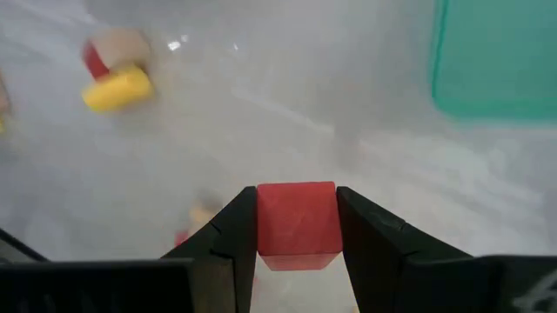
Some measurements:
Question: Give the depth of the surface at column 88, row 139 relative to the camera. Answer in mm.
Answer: Approx. 333 millimeters.

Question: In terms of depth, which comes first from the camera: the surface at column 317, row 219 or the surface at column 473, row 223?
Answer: The surface at column 317, row 219.

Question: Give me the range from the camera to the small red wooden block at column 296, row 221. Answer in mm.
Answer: Approx. 100 millimeters.

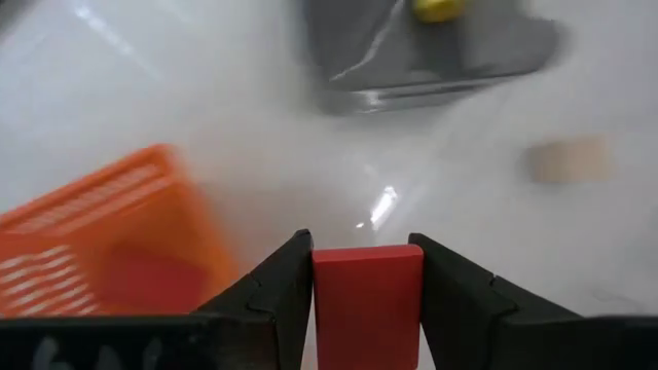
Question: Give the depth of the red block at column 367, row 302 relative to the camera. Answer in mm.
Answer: Approx. 84 millimeters.

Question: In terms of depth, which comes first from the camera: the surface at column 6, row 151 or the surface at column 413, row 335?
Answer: The surface at column 413, row 335.

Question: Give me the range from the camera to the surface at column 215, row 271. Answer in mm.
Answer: Approx. 228 millimeters.

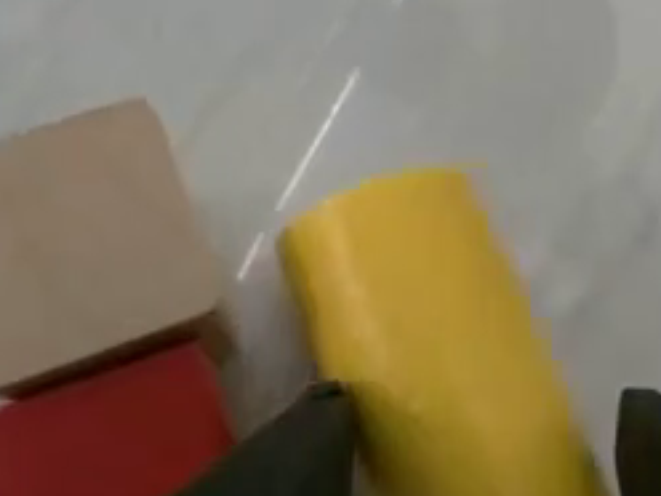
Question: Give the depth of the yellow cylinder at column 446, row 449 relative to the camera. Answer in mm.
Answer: Approx. 102 millimeters.

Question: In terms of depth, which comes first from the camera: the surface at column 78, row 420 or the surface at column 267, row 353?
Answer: The surface at column 78, row 420.

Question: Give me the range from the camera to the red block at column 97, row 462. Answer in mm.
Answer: Approx. 99 millimeters.

